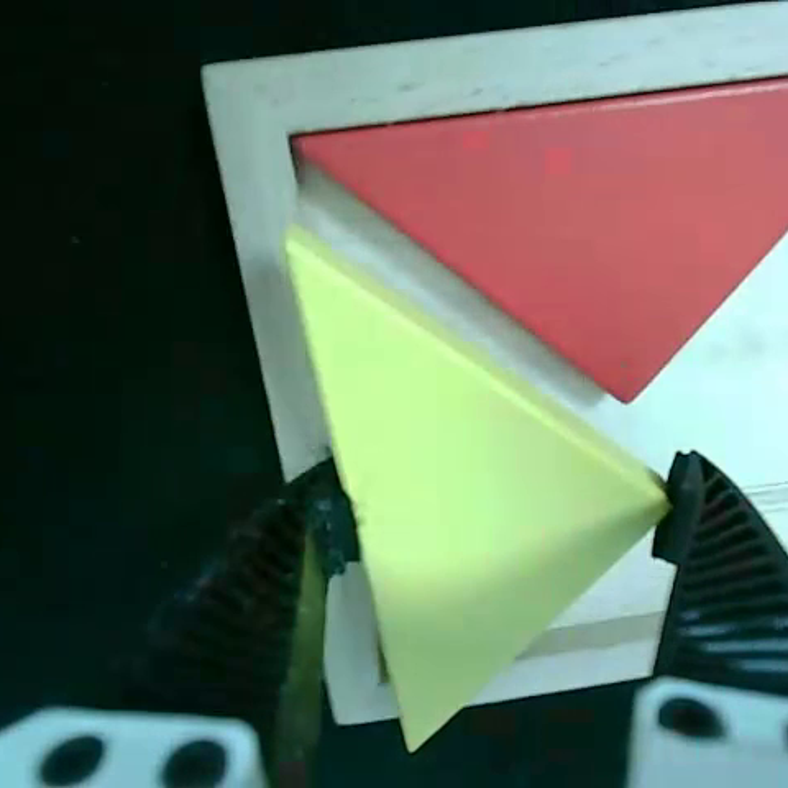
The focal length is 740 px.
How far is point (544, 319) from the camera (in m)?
0.129
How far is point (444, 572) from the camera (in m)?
0.118
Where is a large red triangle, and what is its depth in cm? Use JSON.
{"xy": [627, 230], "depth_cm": 12.6}
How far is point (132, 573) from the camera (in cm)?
14.0
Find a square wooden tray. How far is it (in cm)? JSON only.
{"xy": [250, 247], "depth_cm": 11.8}
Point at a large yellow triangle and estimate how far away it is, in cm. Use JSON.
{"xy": [447, 526], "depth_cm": 11.5}
